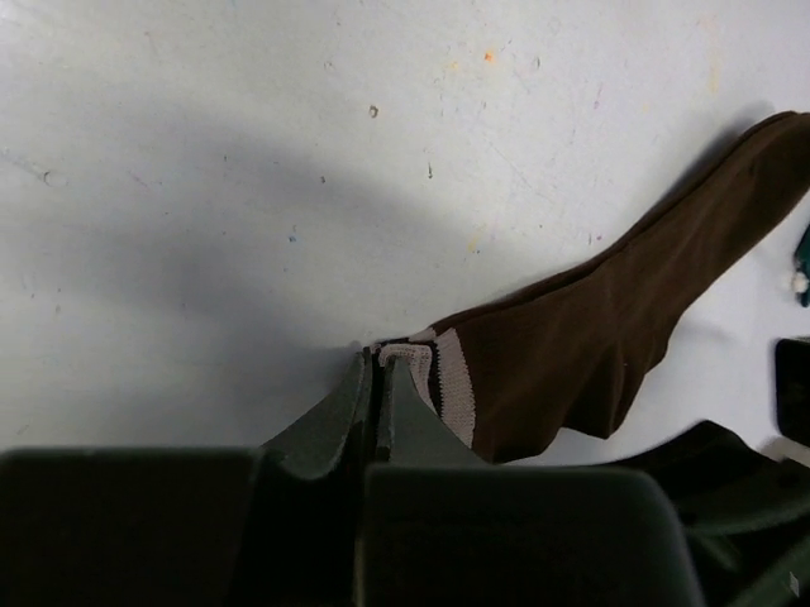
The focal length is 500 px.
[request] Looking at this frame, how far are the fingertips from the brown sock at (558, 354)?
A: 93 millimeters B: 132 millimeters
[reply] A: 93 millimeters
